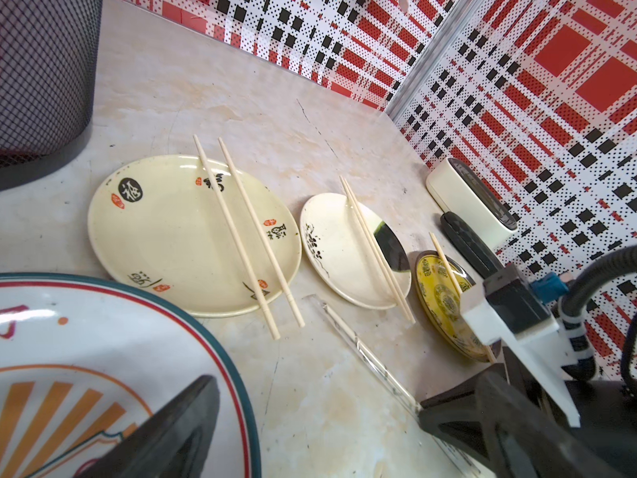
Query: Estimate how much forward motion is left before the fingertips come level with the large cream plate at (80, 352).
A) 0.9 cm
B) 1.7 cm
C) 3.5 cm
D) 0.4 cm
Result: C) 3.5 cm
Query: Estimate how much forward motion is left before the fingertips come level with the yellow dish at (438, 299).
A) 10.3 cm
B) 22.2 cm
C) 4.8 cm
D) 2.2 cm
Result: B) 22.2 cm
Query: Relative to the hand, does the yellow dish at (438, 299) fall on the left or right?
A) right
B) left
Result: A) right
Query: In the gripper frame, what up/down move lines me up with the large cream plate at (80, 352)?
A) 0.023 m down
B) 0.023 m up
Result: A) 0.023 m down
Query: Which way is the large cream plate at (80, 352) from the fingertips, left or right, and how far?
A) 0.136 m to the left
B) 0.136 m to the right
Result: A) 0.136 m to the left
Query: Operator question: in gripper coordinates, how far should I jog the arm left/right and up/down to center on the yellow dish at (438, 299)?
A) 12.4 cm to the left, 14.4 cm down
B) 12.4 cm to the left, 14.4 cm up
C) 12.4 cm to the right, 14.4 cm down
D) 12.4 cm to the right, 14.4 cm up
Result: C) 12.4 cm to the right, 14.4 cm down
